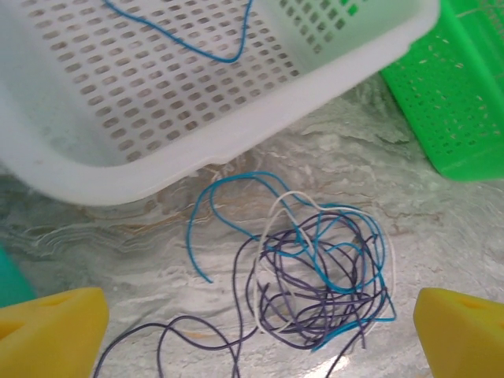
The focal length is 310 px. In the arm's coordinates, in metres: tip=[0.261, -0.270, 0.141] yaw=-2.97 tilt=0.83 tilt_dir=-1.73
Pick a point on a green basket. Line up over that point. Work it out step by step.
Green basket: at (446, 86)
Going straight down, the gripper lands at: (197, 299)
Gap right in the image ≈ 0.180 m
Gap up in the image ≈ 0.162 m
Image right, in the arm's axes = (cos(yaw), sin(yaw)) = (cos(-2.97), sin(-2.97)) = (-0.985, -0.171)
Image up, in the arm's axes = (-sin(yaw), cos(yaw)) = (0.171, -0.985)
Move = gap right · image right + gap up · image up = 0.180 · (-0.985, -0.171) + 0.162 · (0.171, -0.985) = (-0.150, -0.190) m
Target = tip + move = (0.261, -0.270) + (-0.150, -0.190) = (0.111, -0.460) m
Distance to move = √((-0.150)² + (-0.190)²) = 0.242 m
Lined up before the move (within 0.02 m)? 0.242 ≥ 0.02, so no
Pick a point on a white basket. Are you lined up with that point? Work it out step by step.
White basket: at (113, 112)
Going straight down, the gripper lands at: (197, 299)
Gap right in the image ≈ -0.068 m
Gap up in the image ≈ 0.124 m
Image right, in the arm's axes = (cos(yaw), sin(yaw)) = (cos(-2.97), sin(-2.97)) = (-0.985, -0.171)
Image up, in the arm's axes = (-sin(yaw), cos(yaw)) = (0.171, -0.985)
Move = gap right · image right + gap up · image up = -0.068 · (-0.985, -0.171) + 0.124 · (0.171, -0.985) = (0.088, -0.111) m
Target = tip + move = (0.261, -0.270) + (0.088, -0.111) = (0.349, -0.381) m
Distance to move = √(0.088² + (-0.111)²) = 0.142 m
Lined up (within 0.02 m)? 0.142 ≥ 0.02, so no
